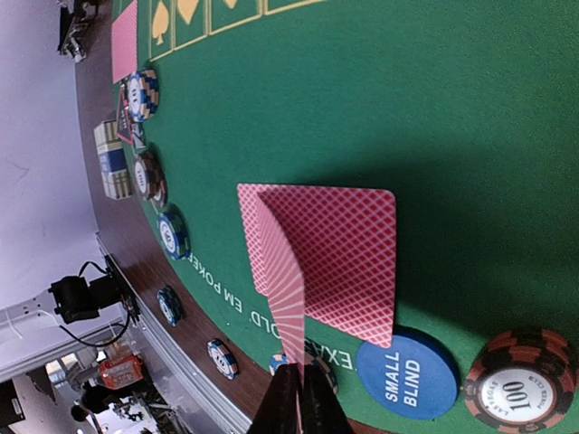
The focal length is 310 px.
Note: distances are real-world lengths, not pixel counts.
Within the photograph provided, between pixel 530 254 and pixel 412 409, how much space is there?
0.09 metres

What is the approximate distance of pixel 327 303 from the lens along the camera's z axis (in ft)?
0.43

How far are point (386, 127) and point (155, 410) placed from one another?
162.61 inches

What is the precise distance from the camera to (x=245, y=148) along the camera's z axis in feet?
0.47

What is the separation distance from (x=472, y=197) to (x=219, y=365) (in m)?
0.26

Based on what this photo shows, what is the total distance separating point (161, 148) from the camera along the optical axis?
216mm

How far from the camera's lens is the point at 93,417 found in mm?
2805

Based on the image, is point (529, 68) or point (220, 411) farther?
point (220, 411)

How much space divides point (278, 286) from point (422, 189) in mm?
75

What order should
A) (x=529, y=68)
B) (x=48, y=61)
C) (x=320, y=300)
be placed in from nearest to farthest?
(x=529, y=68), (x=320, y=300), (x=48, y=61)

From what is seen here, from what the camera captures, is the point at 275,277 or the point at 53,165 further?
the point at 53,165

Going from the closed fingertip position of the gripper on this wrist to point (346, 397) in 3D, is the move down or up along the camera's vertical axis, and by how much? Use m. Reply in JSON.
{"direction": "down", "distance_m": 0.044}

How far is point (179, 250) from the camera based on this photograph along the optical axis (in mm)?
218

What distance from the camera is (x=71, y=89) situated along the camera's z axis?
0.53m

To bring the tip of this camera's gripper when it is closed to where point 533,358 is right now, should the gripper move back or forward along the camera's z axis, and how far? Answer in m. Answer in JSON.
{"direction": "back", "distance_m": 0.027}

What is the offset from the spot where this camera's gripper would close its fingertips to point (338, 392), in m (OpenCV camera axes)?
(0.023, 0.043, 0.055)

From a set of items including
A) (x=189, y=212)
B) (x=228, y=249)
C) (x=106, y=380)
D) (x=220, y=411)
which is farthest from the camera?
(x=106, y=380)

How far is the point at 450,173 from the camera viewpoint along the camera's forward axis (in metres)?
0.08

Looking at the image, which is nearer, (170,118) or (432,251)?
(432,251)

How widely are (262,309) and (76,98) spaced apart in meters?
0.68

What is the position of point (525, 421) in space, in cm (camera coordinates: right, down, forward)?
(7.8, 7.0, 6.6)

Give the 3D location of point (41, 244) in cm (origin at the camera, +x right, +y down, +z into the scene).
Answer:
(-62.9, 7.4, 58.2)

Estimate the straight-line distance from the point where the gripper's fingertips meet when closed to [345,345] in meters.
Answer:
0.05

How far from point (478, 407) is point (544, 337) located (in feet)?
0.11

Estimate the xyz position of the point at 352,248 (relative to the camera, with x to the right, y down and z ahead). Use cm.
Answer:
(2.2, 1.3, 11.4)

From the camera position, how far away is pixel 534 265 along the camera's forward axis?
0.225 ft

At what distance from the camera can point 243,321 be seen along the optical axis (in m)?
0.20
